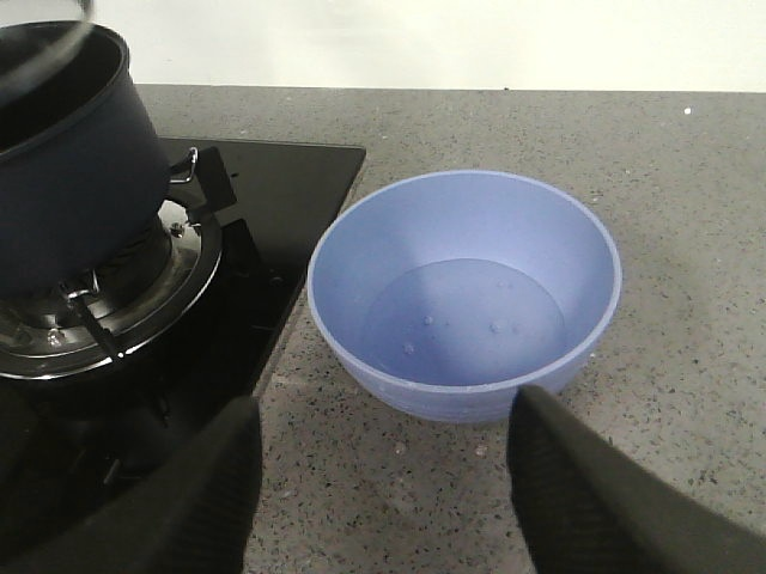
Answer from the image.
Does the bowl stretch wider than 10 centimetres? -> yes
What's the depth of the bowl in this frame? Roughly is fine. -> I'd estimate 35 centimetres.
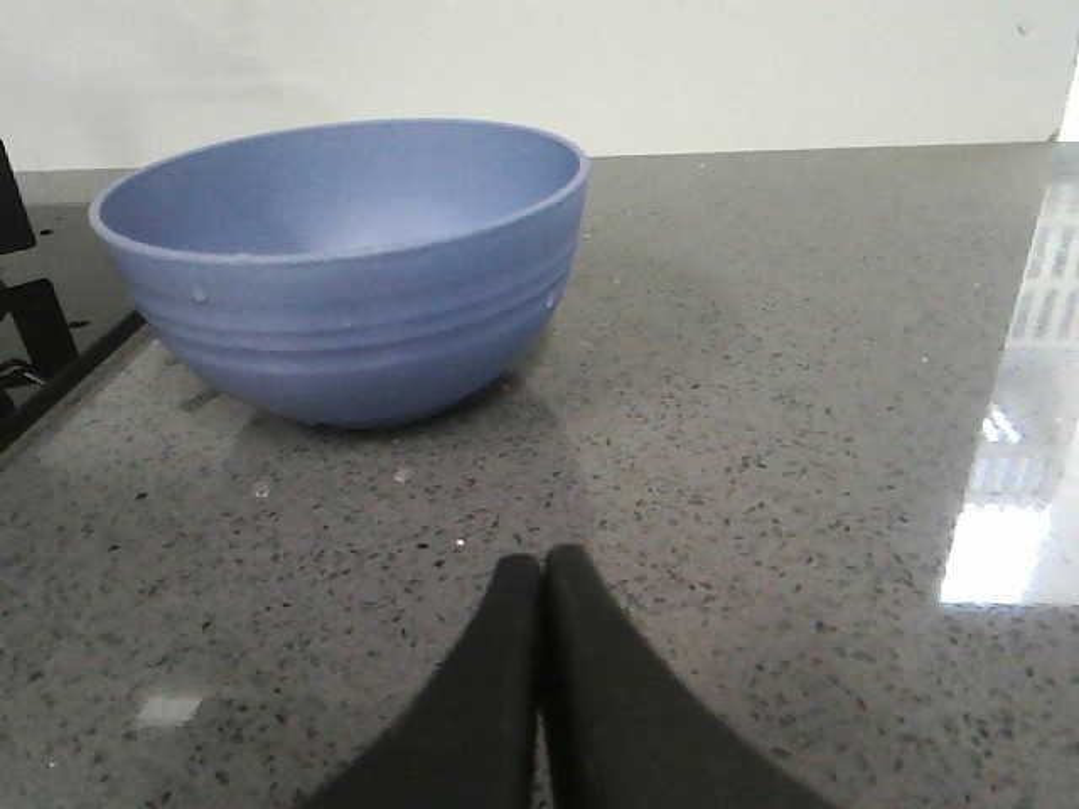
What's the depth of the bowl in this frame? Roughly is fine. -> I'd estimate 19 centimetres.
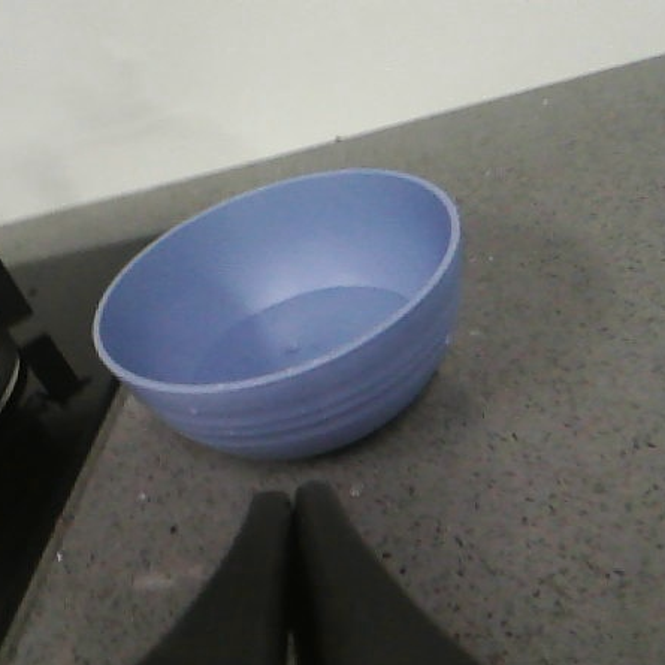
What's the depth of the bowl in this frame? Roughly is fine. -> I'd estimate 35 centimetres.
